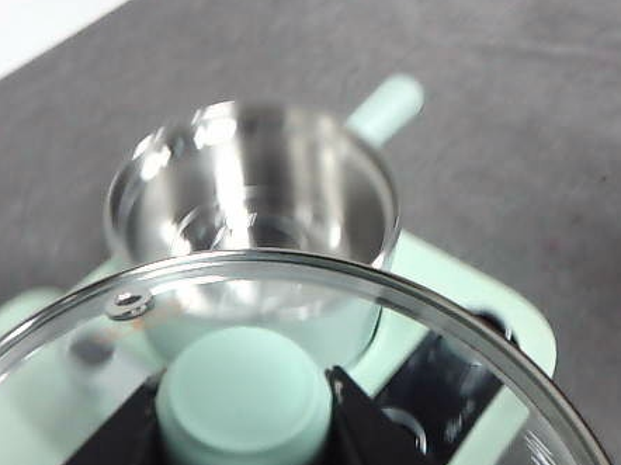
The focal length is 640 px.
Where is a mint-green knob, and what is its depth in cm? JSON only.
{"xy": [245, 399], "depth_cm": 10.4}
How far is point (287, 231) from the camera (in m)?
0.40
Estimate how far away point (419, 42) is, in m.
0.65
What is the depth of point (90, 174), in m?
0.56
